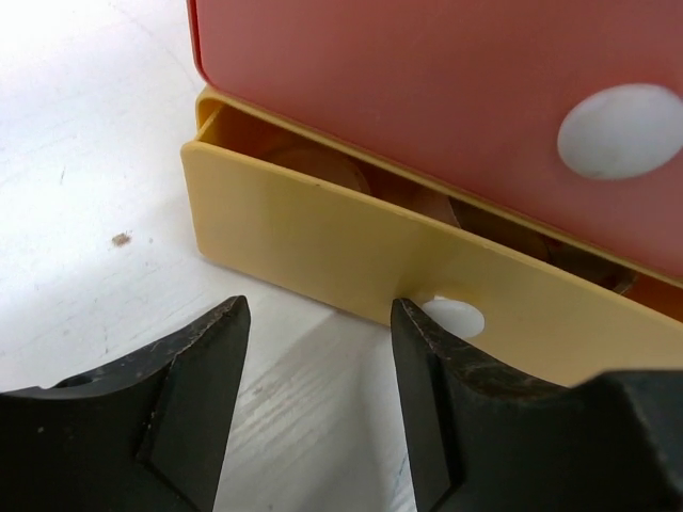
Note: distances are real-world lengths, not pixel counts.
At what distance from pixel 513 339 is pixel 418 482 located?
6.6cm

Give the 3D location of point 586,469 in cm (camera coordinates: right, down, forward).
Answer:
(2.4, 2.0, 4.0)

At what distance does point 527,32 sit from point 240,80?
0.07 m

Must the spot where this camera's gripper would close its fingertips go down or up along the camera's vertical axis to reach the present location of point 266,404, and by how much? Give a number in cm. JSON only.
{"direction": "down", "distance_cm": 3.5}

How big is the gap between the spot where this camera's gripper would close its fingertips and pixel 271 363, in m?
0.03

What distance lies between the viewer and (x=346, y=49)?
3.54 inches

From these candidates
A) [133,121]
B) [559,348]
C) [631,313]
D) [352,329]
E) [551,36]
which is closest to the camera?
[551,36]

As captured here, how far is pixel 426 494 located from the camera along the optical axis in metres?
0.09

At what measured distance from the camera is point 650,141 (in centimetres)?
8.0

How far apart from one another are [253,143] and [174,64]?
116 millimetres

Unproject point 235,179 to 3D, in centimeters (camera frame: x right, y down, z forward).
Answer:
(-2.8, -2.3, 12.1)

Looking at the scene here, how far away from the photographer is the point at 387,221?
11.7 centimetres

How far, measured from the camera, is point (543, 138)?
9.3cm

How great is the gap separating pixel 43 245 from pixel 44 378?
0.05 metres

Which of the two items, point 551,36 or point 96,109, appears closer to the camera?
point 551,36

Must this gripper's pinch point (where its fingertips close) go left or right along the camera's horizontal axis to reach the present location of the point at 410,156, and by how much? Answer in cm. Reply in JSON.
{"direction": "right", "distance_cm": 2.5}

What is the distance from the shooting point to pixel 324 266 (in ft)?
0.47

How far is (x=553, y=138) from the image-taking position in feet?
0.30

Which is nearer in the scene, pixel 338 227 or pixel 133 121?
pixel 338 227

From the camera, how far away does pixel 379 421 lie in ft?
0.52

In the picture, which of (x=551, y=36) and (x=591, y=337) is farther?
(x=591, y=337)

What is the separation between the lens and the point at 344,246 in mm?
132

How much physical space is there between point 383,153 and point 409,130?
0.01 m

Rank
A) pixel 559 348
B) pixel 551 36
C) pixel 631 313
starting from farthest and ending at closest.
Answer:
pixel 559 348 > pixel 631 313 > pixel 551 36

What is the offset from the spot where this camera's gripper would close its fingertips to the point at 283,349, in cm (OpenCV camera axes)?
(-1.4, 1.8, 1.1)

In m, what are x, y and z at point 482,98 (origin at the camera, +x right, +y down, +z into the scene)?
(0.032, -0.035, 0.090)

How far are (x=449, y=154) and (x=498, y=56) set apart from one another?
0.03m
